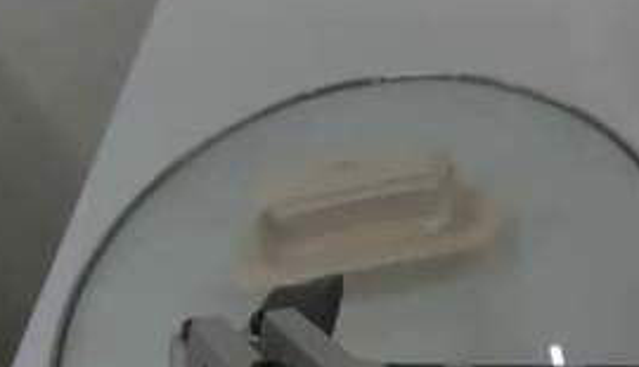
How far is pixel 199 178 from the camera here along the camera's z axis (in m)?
0.42

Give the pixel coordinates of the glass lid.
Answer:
(176,261)

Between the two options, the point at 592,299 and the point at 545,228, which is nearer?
the point at 592,299

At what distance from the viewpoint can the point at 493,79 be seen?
419mm

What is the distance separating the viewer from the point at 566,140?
37.0cm

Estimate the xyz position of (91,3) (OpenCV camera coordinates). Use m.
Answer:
(-0.185, -0.150, 0.674)

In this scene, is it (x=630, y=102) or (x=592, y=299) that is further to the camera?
(x=630, y=102)

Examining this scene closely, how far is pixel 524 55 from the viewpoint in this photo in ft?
1.41

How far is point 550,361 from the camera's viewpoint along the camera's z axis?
292mm

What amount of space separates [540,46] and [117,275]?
25.4cm

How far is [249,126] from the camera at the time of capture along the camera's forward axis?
43.8cm

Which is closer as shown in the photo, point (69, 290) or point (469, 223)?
point (469, 223)

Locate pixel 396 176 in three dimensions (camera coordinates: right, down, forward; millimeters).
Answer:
(31, -3, 310)

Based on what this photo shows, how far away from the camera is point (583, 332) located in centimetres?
29.5

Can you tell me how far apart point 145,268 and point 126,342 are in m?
0.04

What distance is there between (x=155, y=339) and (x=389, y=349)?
10.1 centimetres

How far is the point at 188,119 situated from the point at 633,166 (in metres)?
0.25

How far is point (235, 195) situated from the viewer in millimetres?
402
